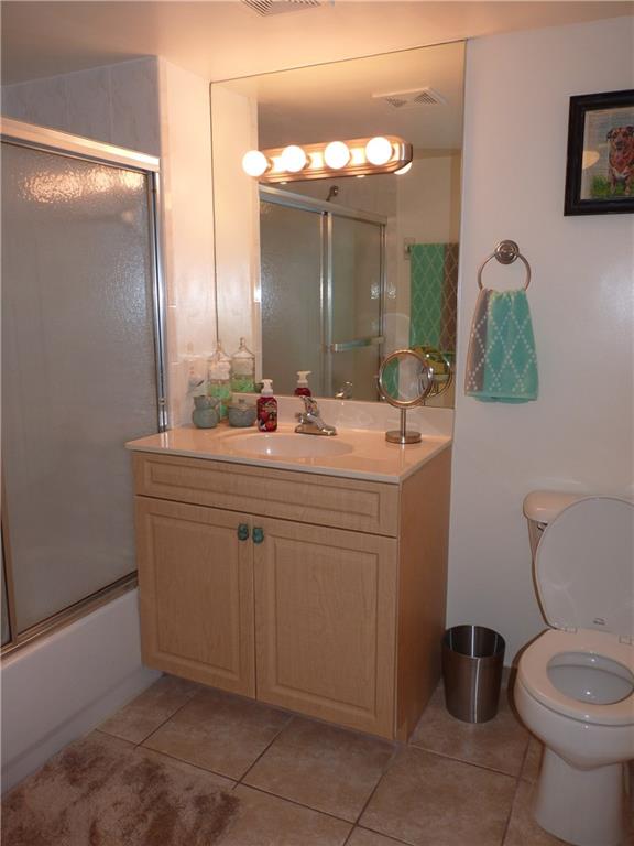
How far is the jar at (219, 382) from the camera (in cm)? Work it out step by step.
Edges: (221, 345), (220, 420)
Physical size ≈ 27.6 cm
Size in pixels = √((221 - 220)² + (420 - 345)²) = 75 px
Focal length ≈ 660 px
Distance = focal length × physical size / size in pixels = 660 × 27.6 / 75 = 242.9 cm
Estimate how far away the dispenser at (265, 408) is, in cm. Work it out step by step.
Edges: (267, 378), (267, 432)
Physical size ≈ 18.4 cm
Size in pixels = 432 - 378 = 54 px
Distance = focal length × physical size / size in pixels = 660 × 18.4 / 54 = 224.9 cm
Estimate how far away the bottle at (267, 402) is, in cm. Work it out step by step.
Edges: (267, 378), (267, 432)
Physical size ≈ 18.4 cm
Size in pixels = 432 - 378 = 54 px
Distance = focal length × physical size / size in pixels = 660 × 18.4 / 54 = 224.9 cm
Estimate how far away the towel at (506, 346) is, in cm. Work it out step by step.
Edges: (501, 290), (501, 403)
Physical size ≈ 34.0 cm
Size in pixels = 403 - 290 = 113 px
Distance = focal length × physical size / size in pixels = 660 × 34.0 / 113 = 198.6 cm
